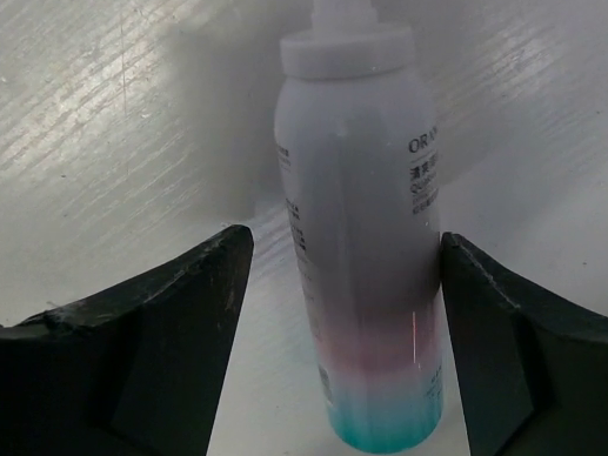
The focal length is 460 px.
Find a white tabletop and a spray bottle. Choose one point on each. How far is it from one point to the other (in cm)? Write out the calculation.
White tabletop: pixel (596, 79), depth ≈ 15.8 cm
Spray bottle: pixel (359, 256), depth ≈ 12.1 cm
Gap across the image ≈ 9.9 cm
Depth gap = 15.8 - 12.1 = 3.7 cm
Total distance = √(gap across the image² + depth gap²) = √(9.9² + 3.7²) = 10.6 cm
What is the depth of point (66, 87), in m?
0.131
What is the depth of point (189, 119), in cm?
14.0
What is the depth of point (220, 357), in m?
0.122
